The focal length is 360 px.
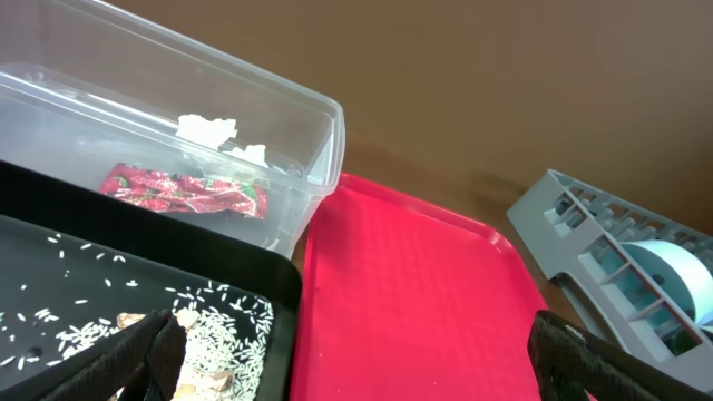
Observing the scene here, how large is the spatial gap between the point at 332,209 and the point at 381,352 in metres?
0.176

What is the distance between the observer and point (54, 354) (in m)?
0.200

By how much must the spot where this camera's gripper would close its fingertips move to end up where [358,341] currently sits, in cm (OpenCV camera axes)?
(0.2, 8.0, 19.9)

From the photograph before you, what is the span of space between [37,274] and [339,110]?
28.0 cm

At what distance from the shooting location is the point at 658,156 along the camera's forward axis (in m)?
0.667

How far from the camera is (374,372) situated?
27.9 centimetres

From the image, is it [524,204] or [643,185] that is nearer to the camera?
[524,204]

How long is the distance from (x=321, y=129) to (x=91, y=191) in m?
0.226

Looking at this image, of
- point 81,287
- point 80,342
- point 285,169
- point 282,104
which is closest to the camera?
point 80,342

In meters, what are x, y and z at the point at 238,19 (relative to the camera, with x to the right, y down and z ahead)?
(-0.166, -0.257, 0.506)

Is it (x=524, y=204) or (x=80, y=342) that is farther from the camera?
(x=524, y=204)

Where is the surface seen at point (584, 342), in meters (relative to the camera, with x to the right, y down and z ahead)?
(0.046, 0.029, 0.073)

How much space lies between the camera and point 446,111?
0.598 meters

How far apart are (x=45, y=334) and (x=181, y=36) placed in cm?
28.4

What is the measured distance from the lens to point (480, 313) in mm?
389

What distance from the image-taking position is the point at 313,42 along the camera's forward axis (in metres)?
0.528

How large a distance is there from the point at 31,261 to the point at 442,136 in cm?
55.2

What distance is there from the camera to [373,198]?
478 mm

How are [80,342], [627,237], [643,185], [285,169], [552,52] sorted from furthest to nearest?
[643,185], [627,237], [552,52], [285,169], [80,342]

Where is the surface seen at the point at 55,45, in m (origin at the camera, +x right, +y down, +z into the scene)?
(-0.298, -0.155, 0.353)

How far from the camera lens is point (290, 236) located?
0.279 meters

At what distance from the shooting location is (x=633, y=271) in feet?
1.377

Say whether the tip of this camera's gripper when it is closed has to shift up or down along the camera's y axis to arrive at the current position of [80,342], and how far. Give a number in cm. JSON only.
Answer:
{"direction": "down", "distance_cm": 4.9}

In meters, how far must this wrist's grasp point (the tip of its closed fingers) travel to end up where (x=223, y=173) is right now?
0.178

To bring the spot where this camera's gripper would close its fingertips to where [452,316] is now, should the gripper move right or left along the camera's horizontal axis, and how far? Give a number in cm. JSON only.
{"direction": "right", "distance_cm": 9.8}

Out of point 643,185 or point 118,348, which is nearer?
point 118,348

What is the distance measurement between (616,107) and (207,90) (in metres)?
0.643
